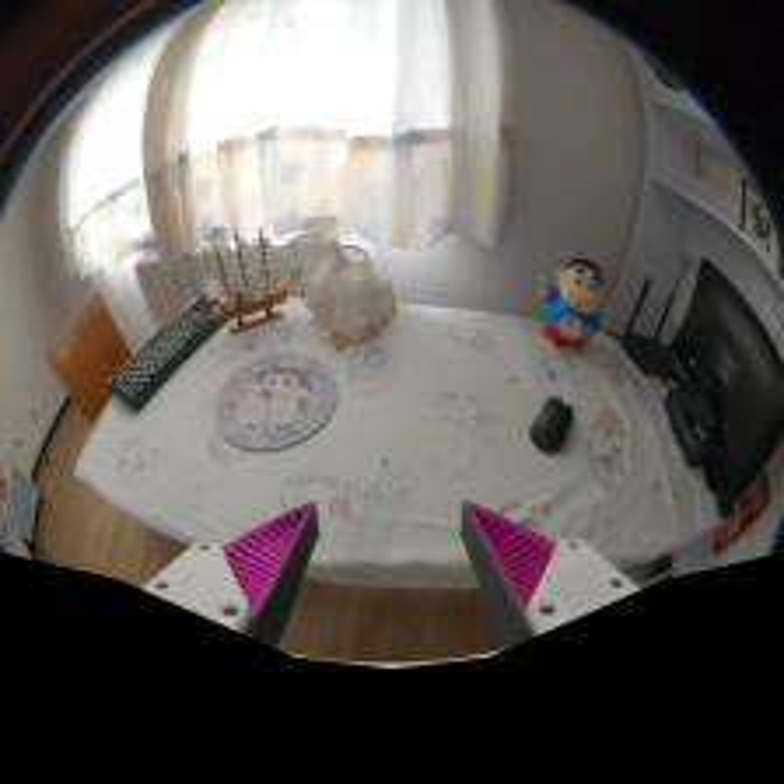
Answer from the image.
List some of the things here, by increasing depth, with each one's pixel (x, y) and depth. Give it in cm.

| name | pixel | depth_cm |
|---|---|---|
| black computer mouse | [551, 425] | 46.1 |
| round grey placemat | [278, 400] | 50.1 |
| black keyboard | [166, 351] | 52.1 |
| cartoon boy figurine | [575, 295] | 53.4 |
| wooden model ship | [253, 302] | 59.9 |
| white radiator | [169, 285] | 85.8 |

